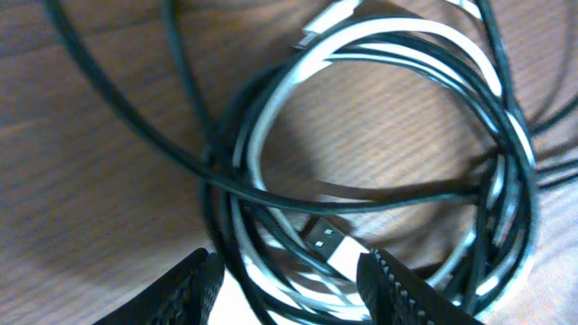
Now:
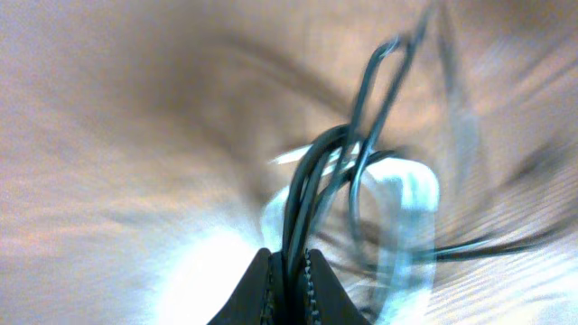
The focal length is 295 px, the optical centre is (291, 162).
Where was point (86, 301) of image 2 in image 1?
out of view
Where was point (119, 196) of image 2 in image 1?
out of view
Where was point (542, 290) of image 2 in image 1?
out of view
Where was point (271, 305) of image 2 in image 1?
on the gripper
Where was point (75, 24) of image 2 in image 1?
out of view
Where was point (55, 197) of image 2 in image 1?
out of view
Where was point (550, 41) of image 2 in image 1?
out of view
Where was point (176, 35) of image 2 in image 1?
out of view
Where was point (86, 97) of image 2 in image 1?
out of view
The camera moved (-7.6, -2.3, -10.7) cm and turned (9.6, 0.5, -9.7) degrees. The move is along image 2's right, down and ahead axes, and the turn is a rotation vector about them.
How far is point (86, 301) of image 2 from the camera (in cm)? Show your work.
Match in image 1: out of view, so can't triangulate
Depth ≈ 17.4 cm
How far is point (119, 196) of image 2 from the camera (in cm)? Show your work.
Match in image 1: out of view, so can't triangulate
Depth ≈ 18.0 cm
